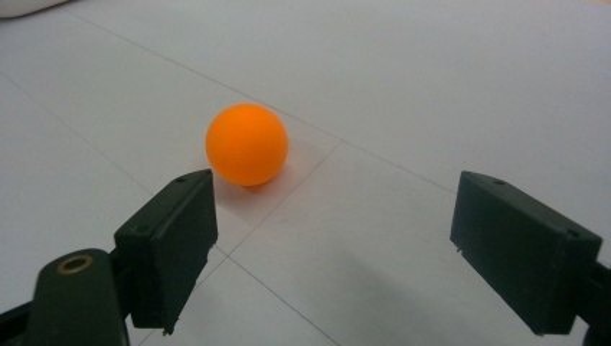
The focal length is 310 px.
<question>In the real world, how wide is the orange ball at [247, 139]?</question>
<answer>3.7cm.</answer>
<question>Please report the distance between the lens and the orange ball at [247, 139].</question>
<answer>13.8cm.</answer>
